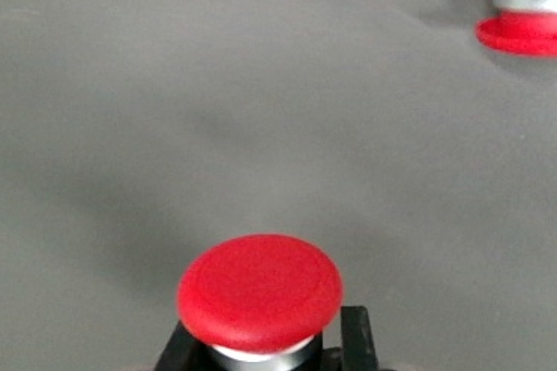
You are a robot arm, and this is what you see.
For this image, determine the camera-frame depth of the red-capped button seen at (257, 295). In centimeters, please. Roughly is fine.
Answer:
13 centimeters
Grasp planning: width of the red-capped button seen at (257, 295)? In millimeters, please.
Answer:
37 millimeters
